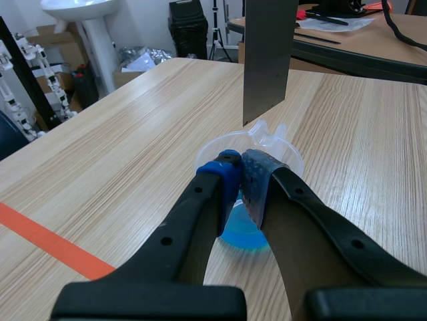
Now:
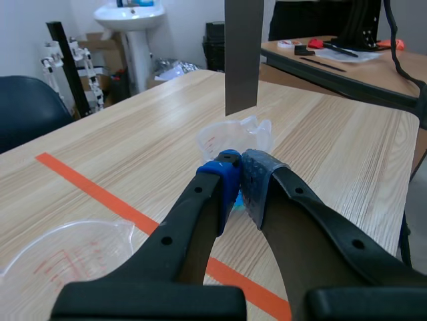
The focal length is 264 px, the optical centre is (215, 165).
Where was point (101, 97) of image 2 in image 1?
[64, 98]
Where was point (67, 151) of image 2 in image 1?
[19, 190]
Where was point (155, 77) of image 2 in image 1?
[122, 69]
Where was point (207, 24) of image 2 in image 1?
[170, 4]
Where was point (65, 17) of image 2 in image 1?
[7, 10]
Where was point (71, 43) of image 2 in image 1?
[18, 41]
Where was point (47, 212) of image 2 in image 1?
out of view
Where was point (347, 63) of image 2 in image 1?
[338, 34]
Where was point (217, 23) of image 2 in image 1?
[182, 2]
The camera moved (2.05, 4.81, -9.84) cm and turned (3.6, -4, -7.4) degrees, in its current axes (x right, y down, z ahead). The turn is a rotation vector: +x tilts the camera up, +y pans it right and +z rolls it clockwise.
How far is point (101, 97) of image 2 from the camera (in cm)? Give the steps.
In image 1: (64, 98)
Lens distortion: small
Corrected for the turn = (64, 98) rotated by (-3.6, 4, 7.4) degrees = (98, 101)
Shift in y = 101 − 97 = 4 px, too small to triangulate
Depth ≈ 197.4 cm
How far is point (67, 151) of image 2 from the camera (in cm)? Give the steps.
In image 1: (19, 190)
Lens distortion: small
Corrected for the turn = (19, 190) rotated by (-3.6, 4, 7.4) degrees = (43, 182)
Shift in y = 182 − 151 = 31 px
Pixels from centre = 182 − 165 = 17 px
Depth = (focal length × move down − pixels from centre × move ahead) / shift = (264 × 4.81 − 17 × (-9.84)) / 31 = (1269.84 − (-167.28)) / 31 = 1437.12 / 31 = 46.4 cm
